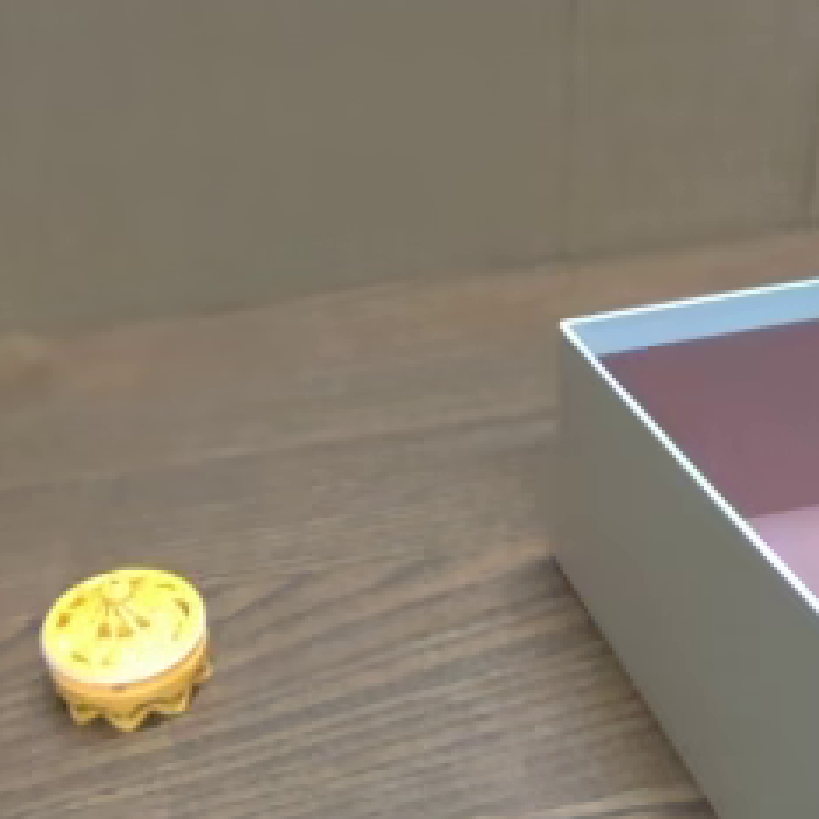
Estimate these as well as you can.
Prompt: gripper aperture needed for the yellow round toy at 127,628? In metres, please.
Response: A gripper closing on the yellow round toy at 127,628 needs an opening of about 0.047 metres.

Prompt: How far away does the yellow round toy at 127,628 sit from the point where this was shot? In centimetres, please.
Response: The yellow round toy at 127,628 sits 34.8 centimetres from the camera.

